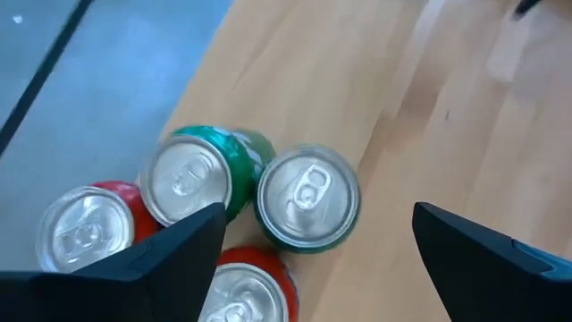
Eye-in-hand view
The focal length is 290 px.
Let's figure out how wide the green Sprite can at (308, 198) is.
[A] 24.3 cm
[B] 11.9 cm
[C] 2.8 cm
[D] 5.8 cm
[D] 5.8 cm
Camera distance of the slim can at (94, 222)?
[A] 50.1 cm
[B] 28.7 cm
[C] 16.4 cm
[C] 16.4 cm
How far away from the viewer does the green Sprite can at (308, 198) sit?
[A] 46.1 cm
[B] 15.7 cm
[C] 32.2 cm
[D] 22.5 cm
[B] 15.7 cm
